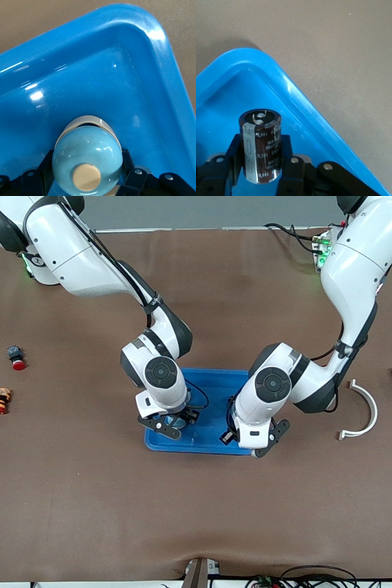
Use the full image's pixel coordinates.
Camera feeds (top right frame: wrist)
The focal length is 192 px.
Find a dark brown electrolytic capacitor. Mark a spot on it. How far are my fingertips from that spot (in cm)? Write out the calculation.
Where the fingertips would meet: at (262, 152), depth: about 16.4 cm
Dark brown electrolytic capacitor: at (261, 147), depth: about 12.6 cm
Forward = object depth - fingertip depth = 12.6 - 16.4 = -3.8 cm
Right of the fingertips: about 0.2 cm
Down from the fingertips: about -1.8 cm
Total distance = sqrt(forward^2 + right^2 + down^2) = sqrt((-3.8)^2 + 0.2^2 + (-1.8)^2) = 4.2 cm
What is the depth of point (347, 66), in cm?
21.2
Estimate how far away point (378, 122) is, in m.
0.233
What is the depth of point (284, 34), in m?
0.197
